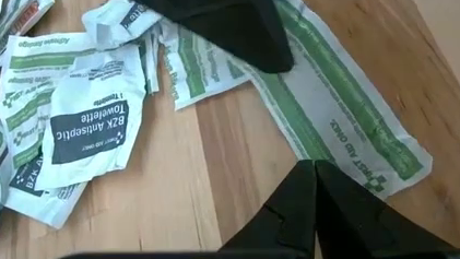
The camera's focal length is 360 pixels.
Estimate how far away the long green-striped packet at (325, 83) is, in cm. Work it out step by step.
Real span ~ 3.2 cm
Edges: (278, 122), (354, 61)
Span in the image = sqrt((354 - 278)**2 + (122 - 61)**2) = 97 px
Depth = focal length * real span / span in the image = 360 * 3.2 / 97 = 11.9 cm
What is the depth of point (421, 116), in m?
0.11
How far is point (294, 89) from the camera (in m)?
0.12
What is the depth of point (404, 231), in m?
0.06
